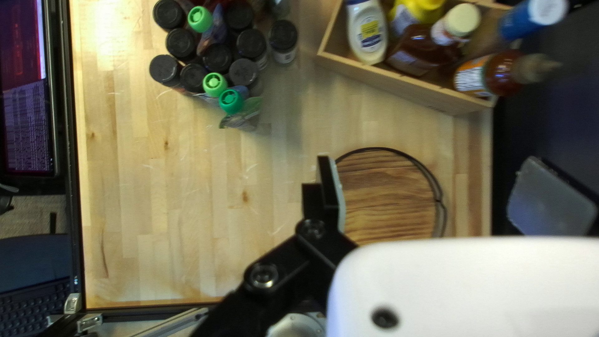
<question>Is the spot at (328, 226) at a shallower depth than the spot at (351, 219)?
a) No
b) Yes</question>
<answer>b) Yes</answer>
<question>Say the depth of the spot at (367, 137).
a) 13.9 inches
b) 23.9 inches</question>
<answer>b) 23.9 inches</answer>
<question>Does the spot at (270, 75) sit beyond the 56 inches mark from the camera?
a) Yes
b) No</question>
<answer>b) No</answer>
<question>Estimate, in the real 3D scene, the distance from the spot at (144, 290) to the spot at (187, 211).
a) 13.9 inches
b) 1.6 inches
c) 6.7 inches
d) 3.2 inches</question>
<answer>c) 6.7 inches</answer>
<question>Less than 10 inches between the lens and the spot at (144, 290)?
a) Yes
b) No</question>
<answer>b) No</answer>
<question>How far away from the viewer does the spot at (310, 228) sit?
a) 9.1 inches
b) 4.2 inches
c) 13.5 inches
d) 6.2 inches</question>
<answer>b) 4.2 inches</answer>
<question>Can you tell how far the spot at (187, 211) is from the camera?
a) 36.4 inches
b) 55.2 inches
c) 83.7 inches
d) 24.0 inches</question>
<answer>d) 24.0 inches</answer>
